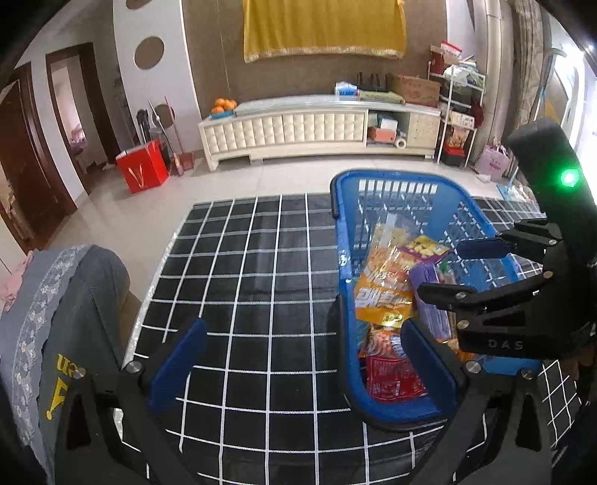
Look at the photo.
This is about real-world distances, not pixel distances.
The distance separating the spot at (253, 362) and the spot at (373, 78) is roughly 1.914 metres.
The distance separating the spot at (444, 104) and the spot at (204, 191) is roughly 1.832 metres.
The distance separating the spot at (323, 181) and the spot at (139, 351) is roughly 1.271 metres.
As far as I can tell, the spot at (253, 362) is 0.241 metres from the camera.
The distance from the camera to the spot at (275, 220) is 0.413 metres.
The distance between the lens and the spot at (373, 78) is 1.325 metres.
From the viewpoint of this photo, the spot at (204, 191) is 1.381 metres away.
Seen from the camera, the spot at (139, 351) lies at a depth of 0.242 metres.
